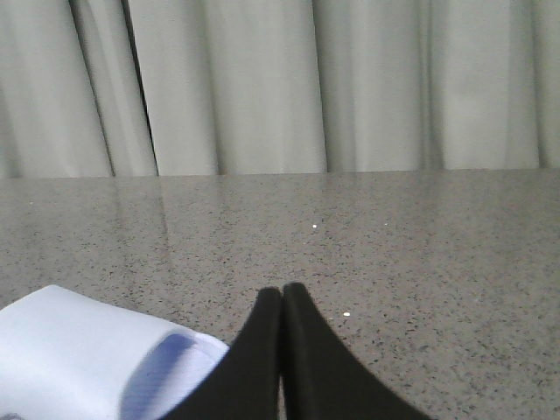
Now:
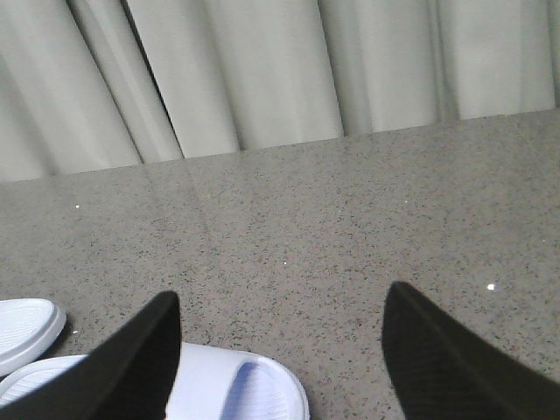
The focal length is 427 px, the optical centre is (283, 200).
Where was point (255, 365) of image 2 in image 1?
[192, 343]
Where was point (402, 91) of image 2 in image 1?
[389, 133]
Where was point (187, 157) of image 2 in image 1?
[162, 174]
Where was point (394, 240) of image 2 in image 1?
[370, 253]
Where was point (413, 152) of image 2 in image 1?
[396, 188]
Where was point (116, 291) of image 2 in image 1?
[46, 275]
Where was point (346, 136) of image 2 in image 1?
[328, 172]
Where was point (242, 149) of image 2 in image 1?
[221, 173]
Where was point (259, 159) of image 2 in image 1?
[236, 183]
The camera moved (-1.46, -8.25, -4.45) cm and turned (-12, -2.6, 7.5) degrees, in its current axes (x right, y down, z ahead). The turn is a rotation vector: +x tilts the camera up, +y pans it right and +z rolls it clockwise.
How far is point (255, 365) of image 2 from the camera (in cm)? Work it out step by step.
Same point in image 1: (192, 343)
Lens distortion: small
Corrected for the turn = (192, 343) rotated by (12, 2.6, -7.5) degrees = (229, 257)
Disparity in y = 257 − 365 = -108 px
Pixels from centre = 257 − 200 = 57 px
Depth = (focal length × move down − pixels from centre × move ahead) / disparity = (427 × (-8.25) − 57 × (-4.45)) / (-108) = (-3522.75 − (-253.65)) / (-108) = -3269.1 / (-108) = 30.3 cm
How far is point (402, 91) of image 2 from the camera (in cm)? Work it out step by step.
Same point in image 1: (389, 133)
Lens distortion: small
Corrected for the turn = (389, 133) rotated by (12, 2.6, -7.5) degrees = (401, 20)
Disparity in y = 20 − 91 = -71 px
Pixels from centre = 20 − 200 = -180 px
Depth = (focal length × move down − pixels from centre × move ahead) / disparity = (427 × (-8.25) − (-180) × (-4.45)) / (-71) = (-3522.75 − 801) / (-71) = -4323.75 / (-71) = 60.9 cm
